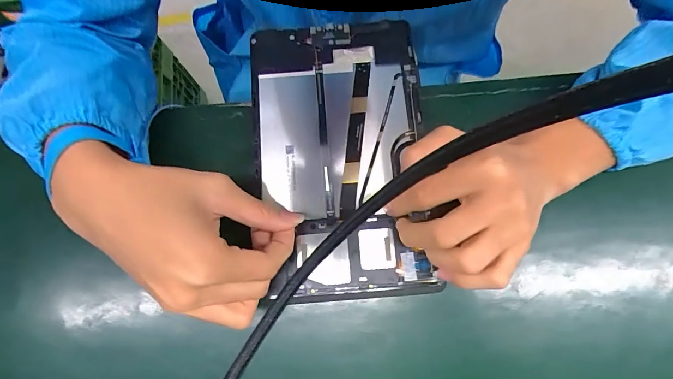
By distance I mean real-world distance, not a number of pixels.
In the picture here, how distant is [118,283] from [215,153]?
0.470 feet

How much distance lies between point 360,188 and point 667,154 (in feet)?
0.79

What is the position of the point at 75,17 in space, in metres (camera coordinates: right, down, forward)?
(-0.229, -0.151, 0.315)

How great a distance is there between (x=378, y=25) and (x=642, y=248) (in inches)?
12.12

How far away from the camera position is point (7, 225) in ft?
2.50

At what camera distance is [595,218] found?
1.054 ft

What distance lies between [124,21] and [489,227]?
0.37 meters

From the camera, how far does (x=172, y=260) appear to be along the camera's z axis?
209mm

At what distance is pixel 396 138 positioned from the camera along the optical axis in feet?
1.04

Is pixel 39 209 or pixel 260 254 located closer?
pixel 260 254

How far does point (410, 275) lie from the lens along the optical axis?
0.29 m

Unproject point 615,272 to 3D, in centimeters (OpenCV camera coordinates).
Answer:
(24.2, 7.2, 31.2)

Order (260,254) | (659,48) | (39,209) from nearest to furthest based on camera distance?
(260,254), (659,48), (39,209)

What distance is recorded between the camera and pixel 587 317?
12.03 inches

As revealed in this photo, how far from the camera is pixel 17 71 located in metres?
0.28

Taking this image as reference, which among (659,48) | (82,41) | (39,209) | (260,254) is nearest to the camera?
(260,254)

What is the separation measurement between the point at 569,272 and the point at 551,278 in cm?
1.7

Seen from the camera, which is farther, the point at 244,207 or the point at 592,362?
the point at 592,362

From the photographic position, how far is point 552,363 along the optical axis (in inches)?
11.81

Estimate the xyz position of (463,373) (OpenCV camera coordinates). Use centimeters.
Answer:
(11.0, 15.9, 31.1)

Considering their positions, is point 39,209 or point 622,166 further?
point 39,209

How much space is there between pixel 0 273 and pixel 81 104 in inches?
27.34

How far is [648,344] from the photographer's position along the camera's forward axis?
0.977 feet
